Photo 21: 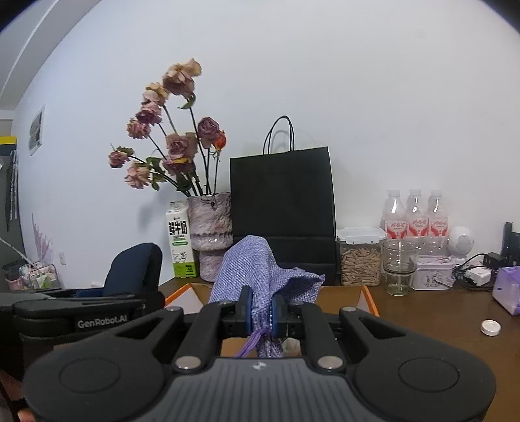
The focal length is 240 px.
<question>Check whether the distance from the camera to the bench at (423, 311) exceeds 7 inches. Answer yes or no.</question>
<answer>Yes</answer>
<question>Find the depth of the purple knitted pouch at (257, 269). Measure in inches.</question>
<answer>6.1 inches</answer>
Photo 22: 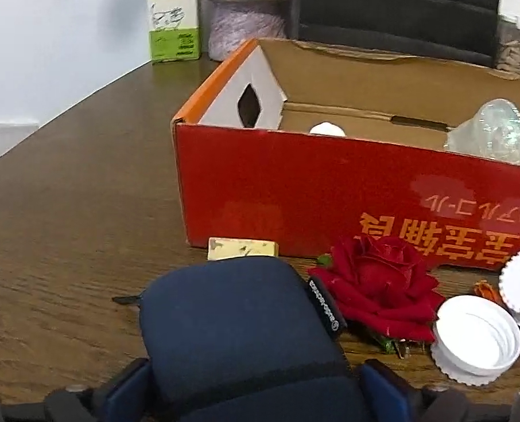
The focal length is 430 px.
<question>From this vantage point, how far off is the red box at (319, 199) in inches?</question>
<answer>7.7 inches</answer>
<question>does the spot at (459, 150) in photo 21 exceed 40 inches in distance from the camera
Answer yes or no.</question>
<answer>No</answer>
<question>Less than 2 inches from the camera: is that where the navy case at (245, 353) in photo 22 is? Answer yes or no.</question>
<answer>No</answer>
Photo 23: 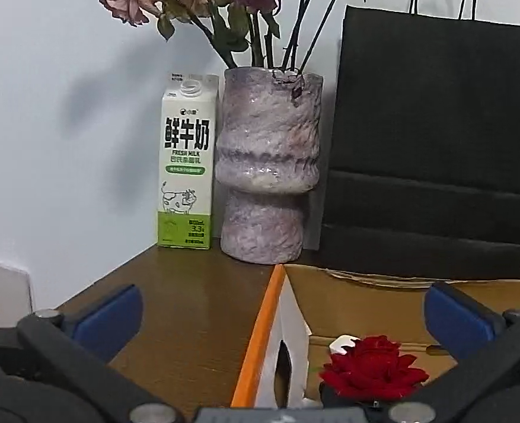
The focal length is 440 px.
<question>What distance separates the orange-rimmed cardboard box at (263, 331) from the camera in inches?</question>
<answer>9.7 inches</answer>
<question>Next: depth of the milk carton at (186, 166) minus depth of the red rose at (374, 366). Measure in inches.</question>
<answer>14.0 inches</answer>
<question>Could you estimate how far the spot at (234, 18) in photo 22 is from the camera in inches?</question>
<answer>21.5 inches</answer>
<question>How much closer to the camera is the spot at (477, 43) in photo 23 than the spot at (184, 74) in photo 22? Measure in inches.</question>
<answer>3.5 inches</answer>
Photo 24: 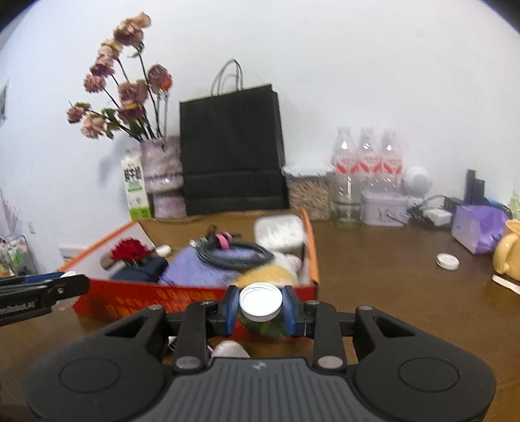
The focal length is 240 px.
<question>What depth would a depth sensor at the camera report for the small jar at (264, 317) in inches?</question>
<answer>4.8 inches</answer>
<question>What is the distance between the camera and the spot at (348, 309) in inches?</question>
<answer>10.3 inches</answer>
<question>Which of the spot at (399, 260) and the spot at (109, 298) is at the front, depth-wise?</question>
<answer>The spot at (109, 298)</answer>
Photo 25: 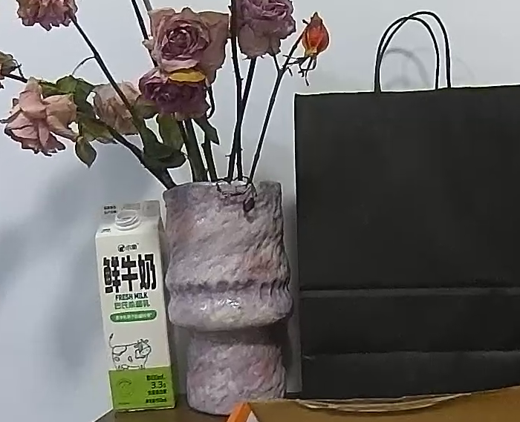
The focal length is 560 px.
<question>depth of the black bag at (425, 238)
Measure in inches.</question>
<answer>20.6 inches</answer>
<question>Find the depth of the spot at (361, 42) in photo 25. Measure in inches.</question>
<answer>25.7 inches</answer>
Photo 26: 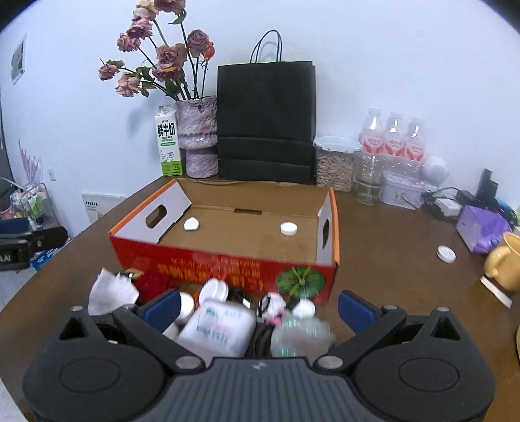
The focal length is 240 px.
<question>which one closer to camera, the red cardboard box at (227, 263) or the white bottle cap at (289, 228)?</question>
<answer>The red cardboard box</answer>
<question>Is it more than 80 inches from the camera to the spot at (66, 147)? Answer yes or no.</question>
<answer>No</answer>
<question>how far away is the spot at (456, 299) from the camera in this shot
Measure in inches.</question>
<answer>10.9 inches</answer>
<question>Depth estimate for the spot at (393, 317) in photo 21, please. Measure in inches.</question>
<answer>15.0 inches</answer>
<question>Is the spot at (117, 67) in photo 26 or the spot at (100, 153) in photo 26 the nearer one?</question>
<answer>The spot at (117, 67) in photo 26</answer>
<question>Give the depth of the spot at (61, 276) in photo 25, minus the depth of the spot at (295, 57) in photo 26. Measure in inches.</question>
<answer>7.7 inches</answer>
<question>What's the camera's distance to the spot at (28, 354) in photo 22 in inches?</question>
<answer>6.6 inches</answer>
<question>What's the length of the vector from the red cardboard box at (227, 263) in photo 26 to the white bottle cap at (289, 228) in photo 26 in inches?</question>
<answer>7.1 inches</answer>
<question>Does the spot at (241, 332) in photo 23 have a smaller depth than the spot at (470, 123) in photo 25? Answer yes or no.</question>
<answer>Yes</answer>
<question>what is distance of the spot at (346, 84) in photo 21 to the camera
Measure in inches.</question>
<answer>21.3 inches</answer>
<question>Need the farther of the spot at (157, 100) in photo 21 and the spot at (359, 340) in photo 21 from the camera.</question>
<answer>The spot at (157, 100) in photo 21</answer>
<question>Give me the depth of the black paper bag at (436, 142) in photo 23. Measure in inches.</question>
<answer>19.0 inches</answer>
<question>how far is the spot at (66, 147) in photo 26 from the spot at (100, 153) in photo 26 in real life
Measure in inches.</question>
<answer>14.5 inches</answer>
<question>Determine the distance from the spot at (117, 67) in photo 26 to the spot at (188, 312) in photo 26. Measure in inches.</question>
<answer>28.1 inches</answer>
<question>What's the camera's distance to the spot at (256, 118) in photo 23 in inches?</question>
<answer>20.2 inches</answer>
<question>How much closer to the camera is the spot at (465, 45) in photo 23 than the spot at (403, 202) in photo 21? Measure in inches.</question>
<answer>3.7 inches</answer>
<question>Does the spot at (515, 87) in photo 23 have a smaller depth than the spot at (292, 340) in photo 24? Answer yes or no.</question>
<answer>No</answer>
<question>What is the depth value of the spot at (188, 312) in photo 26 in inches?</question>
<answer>10.8 inches</answer>
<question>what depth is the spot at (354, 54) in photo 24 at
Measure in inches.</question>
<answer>18.8 inches</answer>
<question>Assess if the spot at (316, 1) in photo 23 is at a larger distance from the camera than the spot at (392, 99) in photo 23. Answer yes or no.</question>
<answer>Yes</answer>
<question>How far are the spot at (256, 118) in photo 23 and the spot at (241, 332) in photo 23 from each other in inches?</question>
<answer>9.8 inches</answer>
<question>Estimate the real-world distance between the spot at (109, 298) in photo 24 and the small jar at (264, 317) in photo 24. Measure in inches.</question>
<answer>8.2 inches</answer>
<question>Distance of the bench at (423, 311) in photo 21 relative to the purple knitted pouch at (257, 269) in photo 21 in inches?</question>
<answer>15.8 inches</answer>
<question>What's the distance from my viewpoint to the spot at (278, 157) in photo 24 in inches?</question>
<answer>20.4 inches</answer>
